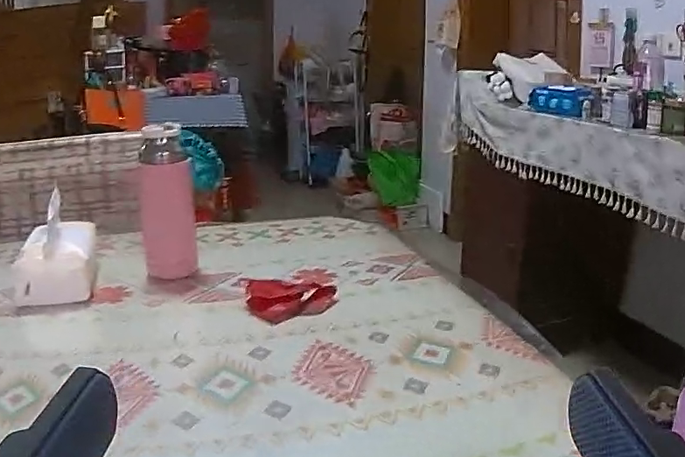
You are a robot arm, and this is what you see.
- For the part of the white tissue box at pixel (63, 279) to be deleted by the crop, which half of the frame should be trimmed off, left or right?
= left
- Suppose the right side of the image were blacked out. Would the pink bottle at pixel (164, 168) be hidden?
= no
